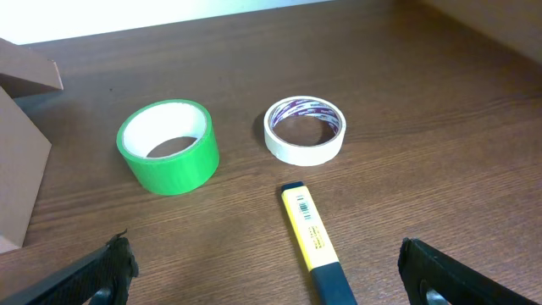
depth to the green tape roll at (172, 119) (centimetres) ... 30.0
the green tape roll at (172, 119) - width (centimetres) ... 8.0
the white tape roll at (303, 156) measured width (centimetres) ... 8.5
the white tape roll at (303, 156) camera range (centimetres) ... 28.2
